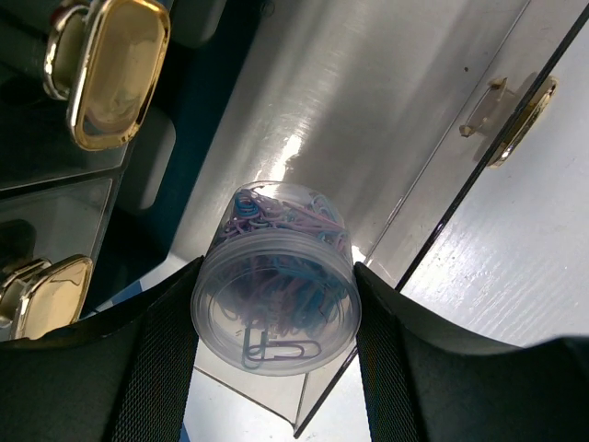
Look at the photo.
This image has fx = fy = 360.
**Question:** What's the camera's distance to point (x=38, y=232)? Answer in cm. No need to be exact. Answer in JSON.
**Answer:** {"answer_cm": 11}

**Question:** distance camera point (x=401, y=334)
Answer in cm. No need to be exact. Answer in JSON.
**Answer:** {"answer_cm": 8}

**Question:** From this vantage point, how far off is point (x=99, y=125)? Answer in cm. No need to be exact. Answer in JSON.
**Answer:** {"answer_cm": 9}

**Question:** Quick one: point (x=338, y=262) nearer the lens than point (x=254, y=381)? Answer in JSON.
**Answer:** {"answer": true}

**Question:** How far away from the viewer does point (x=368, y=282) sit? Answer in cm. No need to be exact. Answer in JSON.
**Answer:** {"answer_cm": 11}

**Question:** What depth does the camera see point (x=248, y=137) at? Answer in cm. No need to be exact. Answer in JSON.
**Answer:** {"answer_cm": 21}

